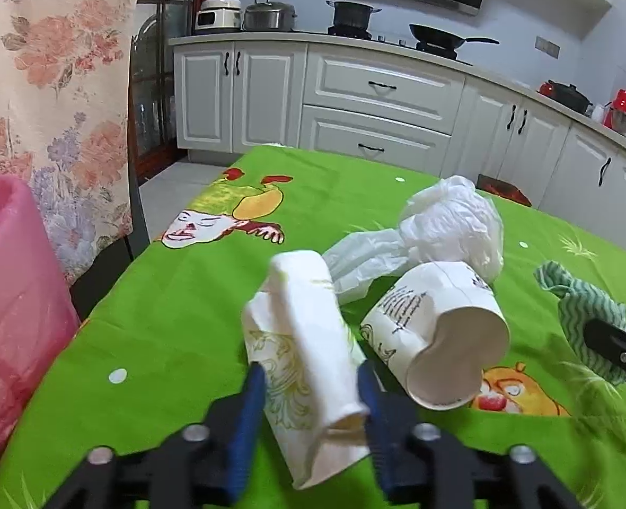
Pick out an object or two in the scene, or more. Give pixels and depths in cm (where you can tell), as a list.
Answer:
- floral curtain (11,75)
- green tablecloth (186,303): 17.7 cm
- crumpled white plastic bag (451,234): 17.5 cm
- crushed white paper cup (308,356): 10.9 cm

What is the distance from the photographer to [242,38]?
1.353 meters

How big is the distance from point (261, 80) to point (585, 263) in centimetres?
158.5

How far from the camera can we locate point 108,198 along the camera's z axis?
492mm

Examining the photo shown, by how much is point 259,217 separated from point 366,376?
0.183 m

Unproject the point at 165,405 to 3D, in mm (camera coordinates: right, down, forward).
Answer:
(-68, 67, 127)

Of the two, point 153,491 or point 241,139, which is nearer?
point 153,491

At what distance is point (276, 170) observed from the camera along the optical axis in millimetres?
336

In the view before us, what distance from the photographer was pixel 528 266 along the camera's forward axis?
0.808ft

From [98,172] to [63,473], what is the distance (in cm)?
50.3

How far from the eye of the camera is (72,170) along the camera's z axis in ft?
1.297

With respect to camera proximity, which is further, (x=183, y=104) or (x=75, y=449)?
(x=183, y=104)

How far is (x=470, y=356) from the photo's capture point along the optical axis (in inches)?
4.81

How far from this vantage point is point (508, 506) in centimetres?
4.7

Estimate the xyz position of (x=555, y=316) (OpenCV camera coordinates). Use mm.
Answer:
(187, 42, 198)

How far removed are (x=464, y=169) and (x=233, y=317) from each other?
5.212ft

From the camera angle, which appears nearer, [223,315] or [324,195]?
[223,315]

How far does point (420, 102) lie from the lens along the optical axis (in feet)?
4.443
